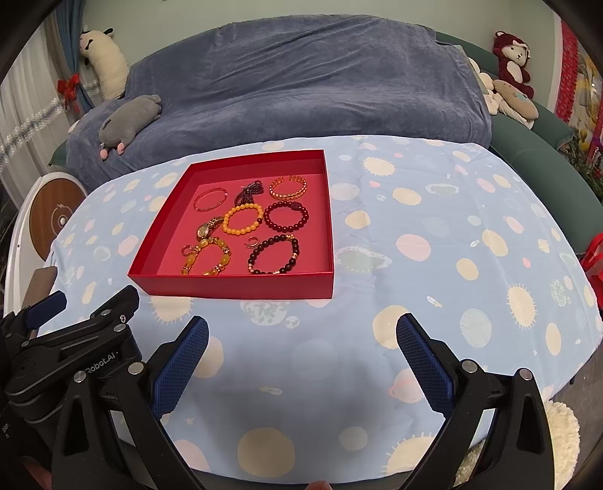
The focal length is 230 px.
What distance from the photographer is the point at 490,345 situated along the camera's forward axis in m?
0.183

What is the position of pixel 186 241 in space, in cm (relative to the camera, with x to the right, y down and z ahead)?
(-17.1, -1.9, 31.6)

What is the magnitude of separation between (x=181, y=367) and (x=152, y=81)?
5.771ft

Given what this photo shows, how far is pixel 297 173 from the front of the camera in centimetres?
39.0

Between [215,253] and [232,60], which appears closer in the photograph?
[215,253]

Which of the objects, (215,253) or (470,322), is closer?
(470,322)

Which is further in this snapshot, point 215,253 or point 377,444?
point 215,253

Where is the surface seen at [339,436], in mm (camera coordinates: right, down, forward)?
(32, 158, 156)

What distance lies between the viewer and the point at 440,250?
0.270 metres

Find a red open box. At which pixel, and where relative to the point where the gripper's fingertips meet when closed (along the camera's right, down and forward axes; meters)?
[234, 287], offset (-0.071, -0.002, 0.102)

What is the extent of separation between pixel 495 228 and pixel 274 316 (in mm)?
364

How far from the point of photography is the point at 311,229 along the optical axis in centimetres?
30.7

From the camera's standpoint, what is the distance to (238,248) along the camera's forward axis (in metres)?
0.299

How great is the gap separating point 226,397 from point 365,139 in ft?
1.773

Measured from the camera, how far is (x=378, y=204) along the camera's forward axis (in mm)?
330

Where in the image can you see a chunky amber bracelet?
(207, 259)

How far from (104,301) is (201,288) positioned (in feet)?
0.643

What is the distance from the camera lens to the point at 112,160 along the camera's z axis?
0.816 meters

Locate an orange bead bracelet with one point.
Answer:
(243, 219)

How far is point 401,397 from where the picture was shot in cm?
17.1
